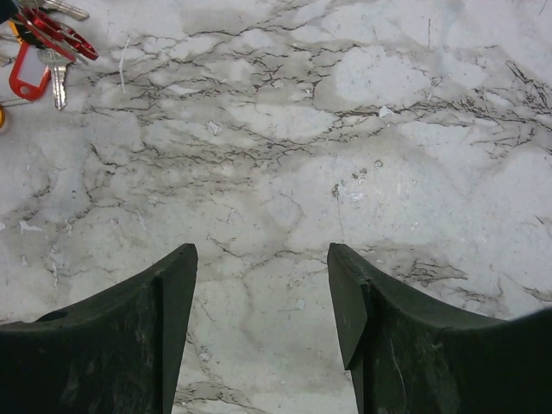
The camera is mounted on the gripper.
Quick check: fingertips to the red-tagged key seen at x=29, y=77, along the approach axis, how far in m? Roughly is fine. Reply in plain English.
Approx. 0.15 m.

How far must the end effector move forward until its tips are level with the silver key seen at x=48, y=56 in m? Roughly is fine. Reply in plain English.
About 0.17 m along the axis.

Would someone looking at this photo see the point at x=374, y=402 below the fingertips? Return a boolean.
True.

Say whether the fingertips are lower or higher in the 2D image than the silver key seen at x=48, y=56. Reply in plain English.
In the 2D image, the fingertips appear lower than the silver key seen at x=48, y=56.

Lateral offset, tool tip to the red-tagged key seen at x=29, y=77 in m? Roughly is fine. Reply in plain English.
Should be 0.17 m left.

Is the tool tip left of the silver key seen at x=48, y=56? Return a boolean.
False

